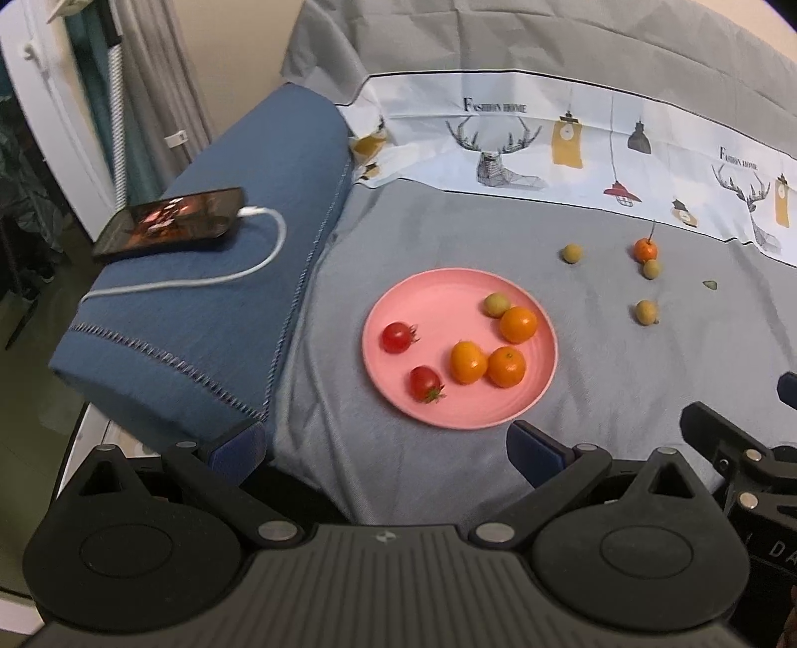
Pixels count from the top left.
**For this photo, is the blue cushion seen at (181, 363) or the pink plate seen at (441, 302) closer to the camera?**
blue cushion

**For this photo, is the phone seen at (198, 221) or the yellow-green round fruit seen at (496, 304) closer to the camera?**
phone

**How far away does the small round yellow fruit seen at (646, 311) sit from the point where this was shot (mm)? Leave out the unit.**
372

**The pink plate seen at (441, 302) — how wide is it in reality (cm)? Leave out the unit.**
19.7

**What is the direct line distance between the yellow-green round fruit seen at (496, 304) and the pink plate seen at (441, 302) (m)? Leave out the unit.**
0.063

